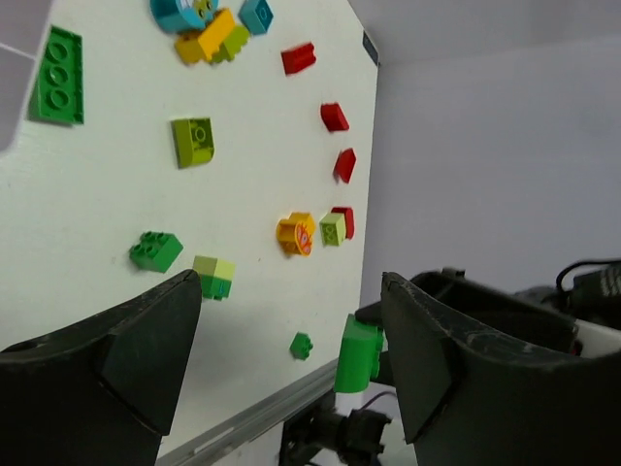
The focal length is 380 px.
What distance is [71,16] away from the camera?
0.28m

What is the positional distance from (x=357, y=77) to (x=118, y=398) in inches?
31.73

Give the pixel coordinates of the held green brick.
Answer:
(361, 354)

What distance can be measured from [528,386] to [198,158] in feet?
1.21

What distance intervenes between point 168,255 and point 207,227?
3.58 inches

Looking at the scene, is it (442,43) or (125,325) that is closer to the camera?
(125,325)

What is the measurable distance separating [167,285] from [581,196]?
880 mm

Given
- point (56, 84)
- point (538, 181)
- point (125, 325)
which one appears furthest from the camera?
point (538, 181)

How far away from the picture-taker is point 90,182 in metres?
0.30

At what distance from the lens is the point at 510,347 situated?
75 millimetres

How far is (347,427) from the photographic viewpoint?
62.8cm

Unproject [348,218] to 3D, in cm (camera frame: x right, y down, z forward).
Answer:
(8.5, -3.3, 71.5)

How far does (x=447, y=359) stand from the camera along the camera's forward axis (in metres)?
0.08

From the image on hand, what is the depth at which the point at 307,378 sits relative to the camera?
0.68 meters

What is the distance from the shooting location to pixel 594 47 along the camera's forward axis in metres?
0.76

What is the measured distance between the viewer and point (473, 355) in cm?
6.9

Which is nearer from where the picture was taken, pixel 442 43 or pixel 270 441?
pixel 270 441

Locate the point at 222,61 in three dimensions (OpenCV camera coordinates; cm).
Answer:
(-9.1, -19.7, 42.7)
